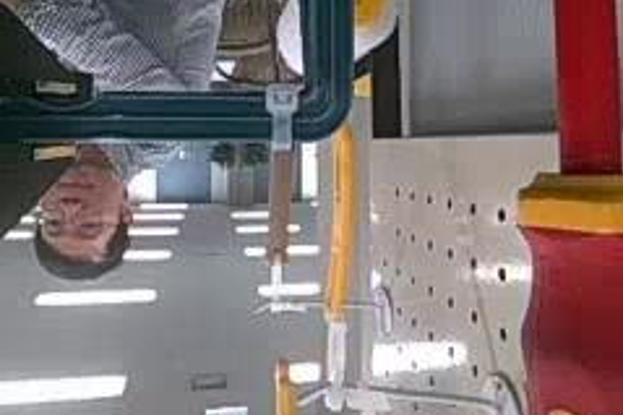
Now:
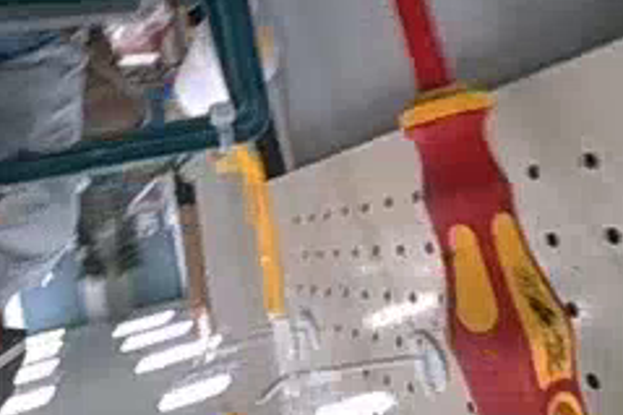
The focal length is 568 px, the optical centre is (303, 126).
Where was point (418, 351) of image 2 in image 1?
[494, 397]
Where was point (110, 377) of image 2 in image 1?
[221, 254]
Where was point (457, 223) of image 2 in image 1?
[565, 410]
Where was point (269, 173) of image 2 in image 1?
[380, 129]
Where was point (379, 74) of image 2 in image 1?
[529, 52]
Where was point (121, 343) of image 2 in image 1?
[237, 225]
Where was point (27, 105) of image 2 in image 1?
out of view
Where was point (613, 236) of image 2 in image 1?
out of view
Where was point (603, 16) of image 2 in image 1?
out of view
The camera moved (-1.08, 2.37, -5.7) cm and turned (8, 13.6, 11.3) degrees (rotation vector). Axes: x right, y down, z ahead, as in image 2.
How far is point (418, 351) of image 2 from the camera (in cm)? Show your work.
In image 1: (494, 397)
Lens distortion: small
With the camera's turn undone = (494, 397) rotated by (-8, -13.6, -11.3) degrees = (418, 449)
Shift in y = 449 - 351 = 98 px
Pixels from centre = 449 - 126 = 323 px
Depth = (focal length * move down - pixels from centre * move ahead) / shift = (568 * 2.37 - 323 * (-5.7)) / 98 = (1346.16 - (-1841.1)) / 98 = 3187.26 / 98 = 32.5 cm
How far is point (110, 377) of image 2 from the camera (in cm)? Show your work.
In image 1: (221, 254)
Lens distortion: small
With the camera's turn undone = (221, 254) rotated by (-8, -13.6, -11.3) degrees = (108, 381)
Shift in y = 381 - 377 = 4 px, too small to triangulate
Depth ~ 411.7 cm
